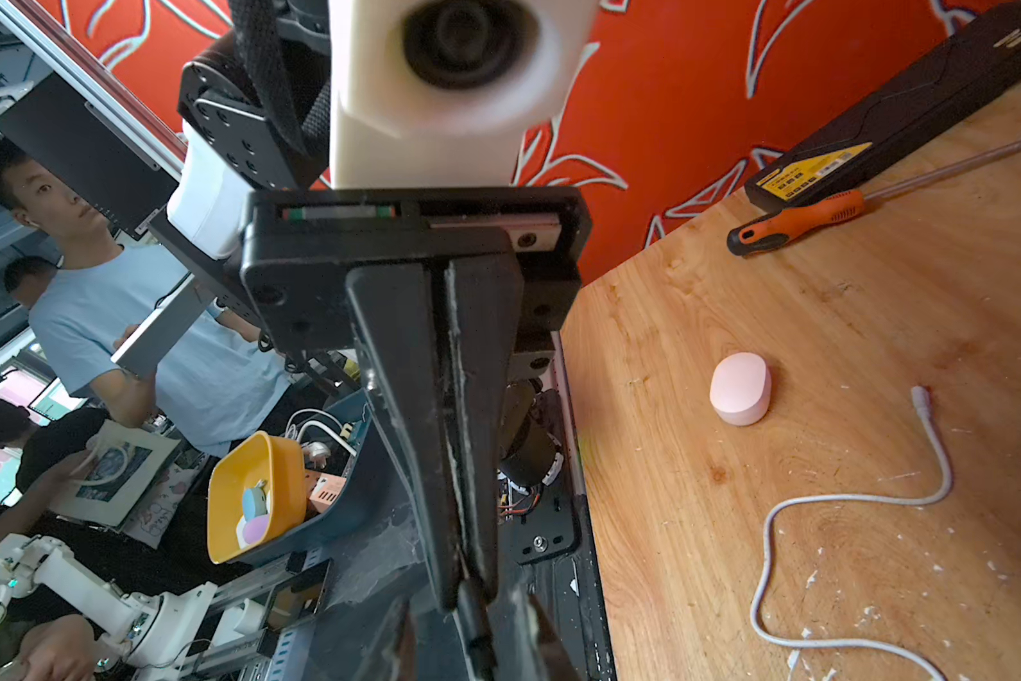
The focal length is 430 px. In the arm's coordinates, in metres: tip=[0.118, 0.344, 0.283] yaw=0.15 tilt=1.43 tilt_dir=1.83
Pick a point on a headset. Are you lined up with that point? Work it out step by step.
Headset: pixel (740, 389)
Where the gripper would land if it went straight down: (481, 628)
Gap right in the image ≈ 0.102 m
Gap up in the image ≈ 0.235 m
Image right, in the arm's axes = (cos(yaw), sin(yaw)) = (cos(0.15), sin(0.15)) = (0.989, 0.149)
Image up, in the arm's axes = (-sin(yaw), cos(yaw)) = (-0.149, 0.989)
Move = gap right × image right + gap up × image up = 0.102 × (0.989, 0.149) + 0.235 × (-0.149, 0.989) = (0.066, 0.248) m
Target = tip + move = (0.118, 0.344) + (0.066, 0.248) = (0.184, 0.592) m
Length of the move = √(0.066² + 0.248²) = 0.257 m
Lined up (within 0.02 m)? 0.257 ≥ 0.02, so no
